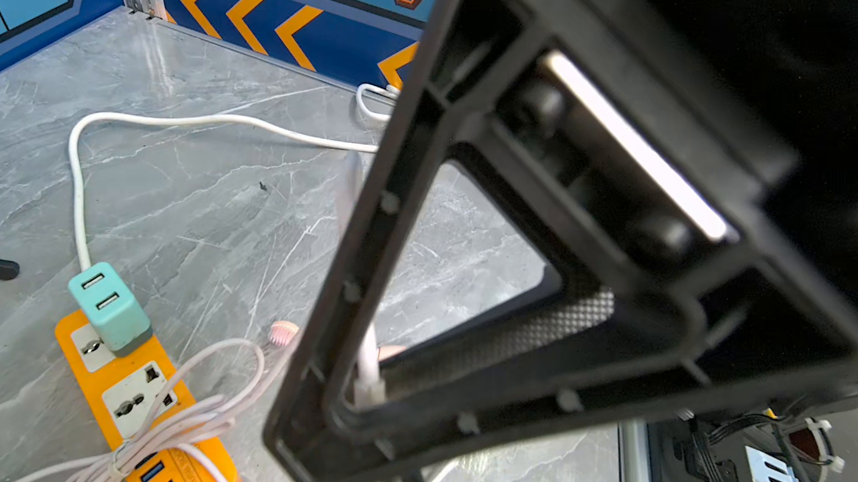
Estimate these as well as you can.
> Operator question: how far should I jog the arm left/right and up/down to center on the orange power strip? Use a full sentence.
In the wrist camera view, aligning the jaws with the orange power strip takes a move of 4.2 inches left and 5.8 inches down.
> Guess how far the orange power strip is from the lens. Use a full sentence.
The orange power strip lies at roughly 9.6 inches from the camera.
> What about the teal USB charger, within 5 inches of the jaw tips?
no
